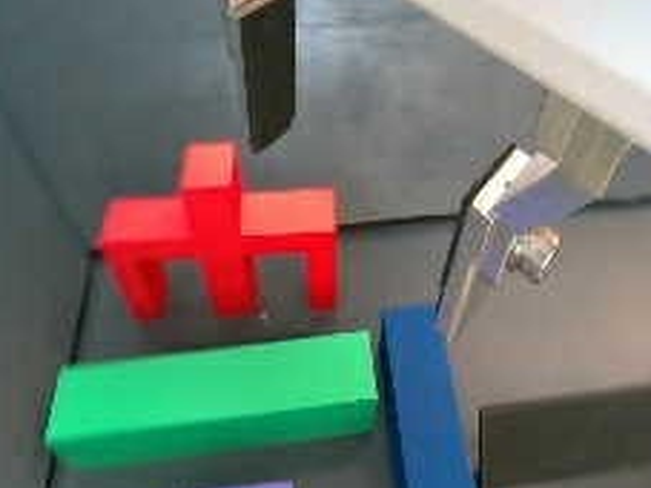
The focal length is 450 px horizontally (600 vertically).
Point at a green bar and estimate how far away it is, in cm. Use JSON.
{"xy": [190, 403], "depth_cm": 27.3}
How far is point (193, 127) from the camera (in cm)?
36.1
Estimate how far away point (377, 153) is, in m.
0.370
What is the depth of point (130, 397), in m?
0.275
